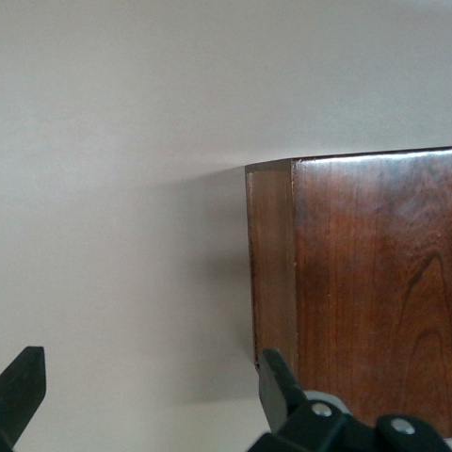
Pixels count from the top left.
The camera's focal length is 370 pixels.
What is the remaining forward travel for the fingers to reach the box at pixel [379, 301]? Answer in a sentence. In the gripper's forward direction, the gap from the tips to the box at pixel [379, 301] measures 24.3 centimeters.
Which way should I jog the tool to line it up with the box at pixel [379, 301], left or right? Answer in a sentence. To bring the tool in line with the box at pixel [379, 301], nudge it right.
